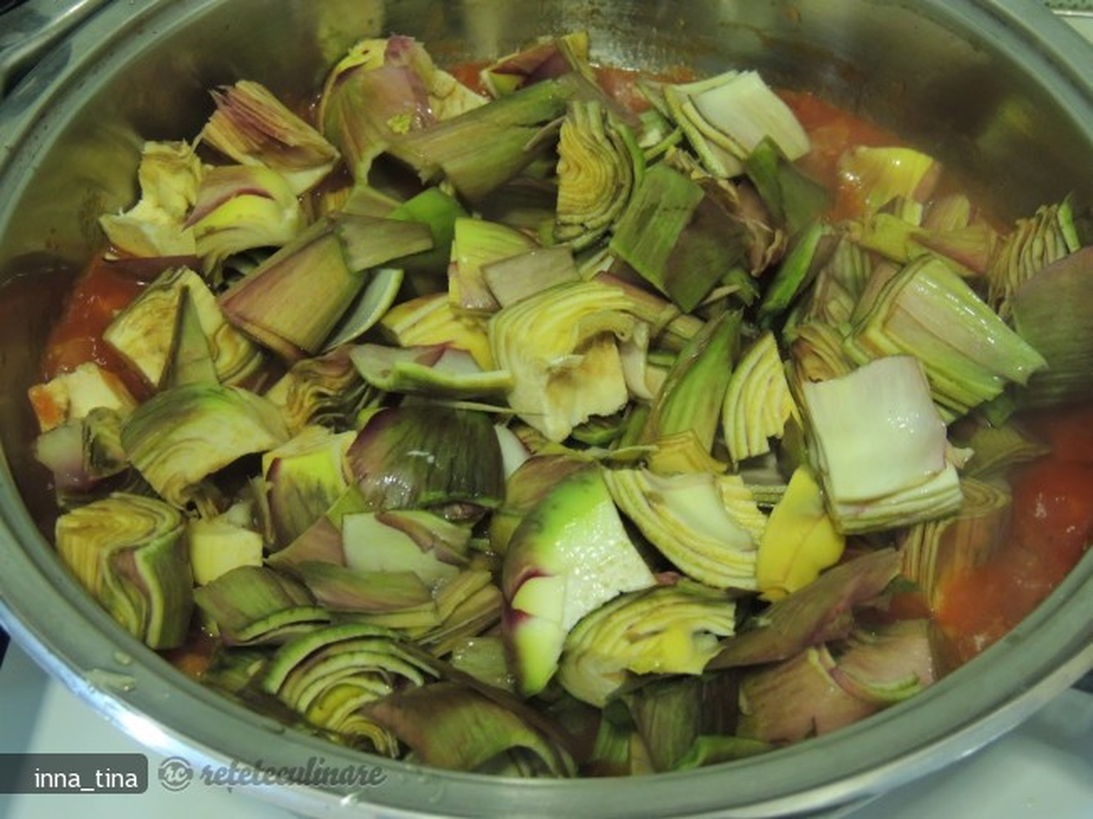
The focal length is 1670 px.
Determine whether the chopped artichoke at (564,572) is wider than 71 mm. No.
Quick check: the pale yellow artichoke heart at (564,354) wider than 20 mm? Yes.
Compute the real length of the chopped artichoke at (564,572). (in millimetres) A rough figure will do. 54 mm.
